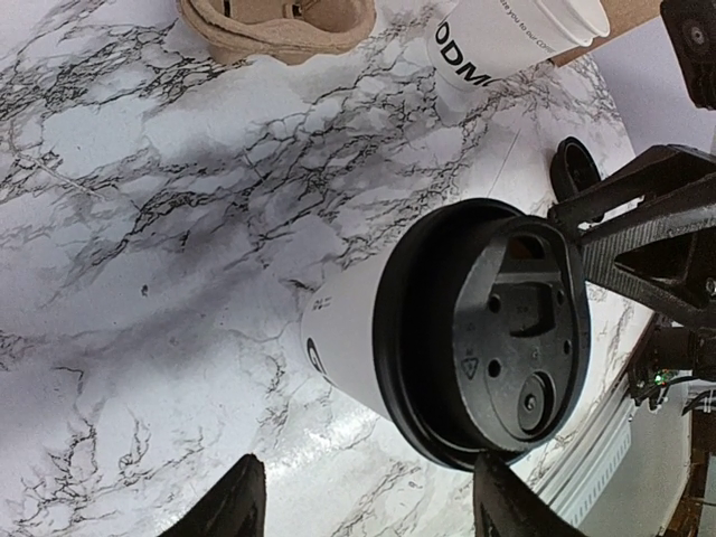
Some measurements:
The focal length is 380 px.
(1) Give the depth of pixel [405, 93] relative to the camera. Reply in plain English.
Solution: Roughly 9.8 inches.
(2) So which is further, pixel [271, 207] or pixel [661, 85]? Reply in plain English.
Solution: I think pixel [661, 85].
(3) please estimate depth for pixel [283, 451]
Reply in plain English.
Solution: Pixel [283, 451] sits about 7.2 inches away.
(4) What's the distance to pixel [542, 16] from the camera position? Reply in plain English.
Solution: 6.9 inches, roughly.
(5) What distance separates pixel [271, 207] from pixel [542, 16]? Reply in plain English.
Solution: roughly 7.9 inches
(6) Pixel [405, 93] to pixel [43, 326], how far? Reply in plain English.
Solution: Roughly 10.4 inches in a straight line.
